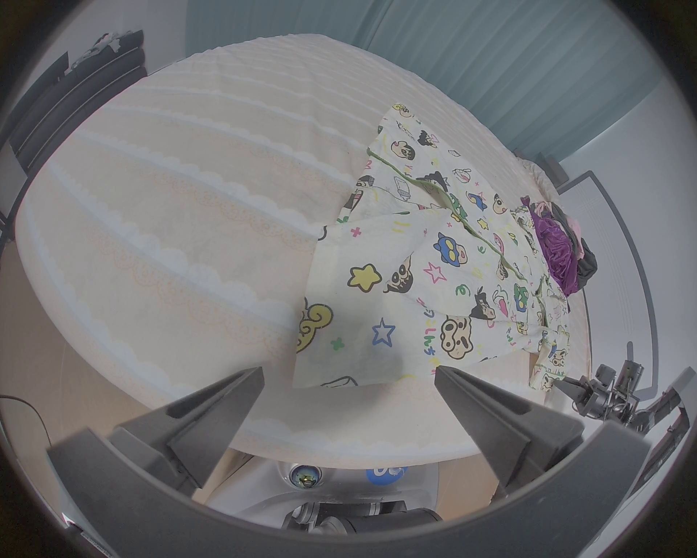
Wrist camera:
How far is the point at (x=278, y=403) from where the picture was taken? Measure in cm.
10.4cm
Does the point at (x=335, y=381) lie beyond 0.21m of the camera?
no
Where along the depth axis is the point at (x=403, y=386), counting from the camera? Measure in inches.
5.3in
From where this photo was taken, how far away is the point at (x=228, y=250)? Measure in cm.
12.2cm
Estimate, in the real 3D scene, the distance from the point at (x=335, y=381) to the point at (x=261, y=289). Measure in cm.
8.1cm
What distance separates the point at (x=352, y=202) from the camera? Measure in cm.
17.3cm
